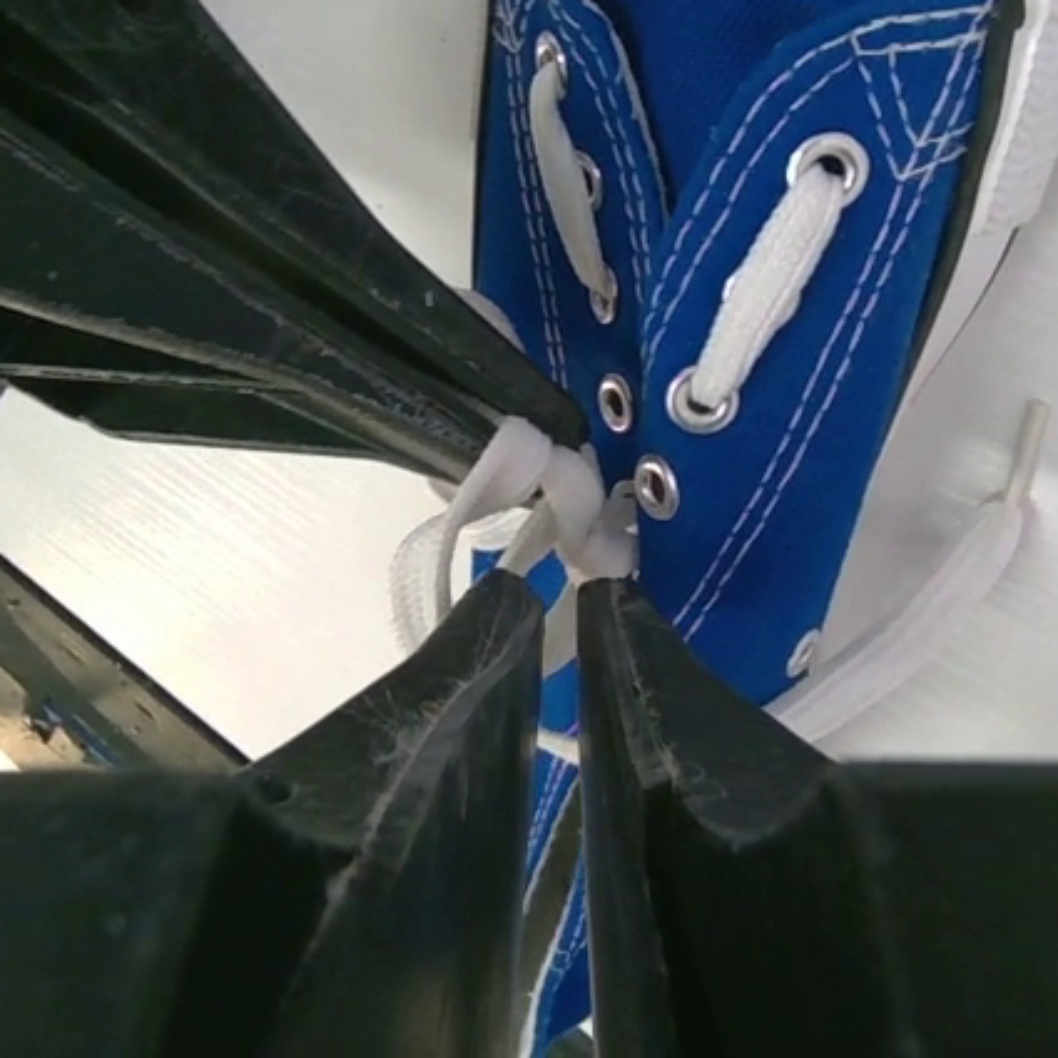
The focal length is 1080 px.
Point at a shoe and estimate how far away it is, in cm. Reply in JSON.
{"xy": [770, 135], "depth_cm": 12.8}
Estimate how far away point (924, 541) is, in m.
0.190
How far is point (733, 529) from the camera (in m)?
0.151
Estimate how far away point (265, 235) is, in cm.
12.7
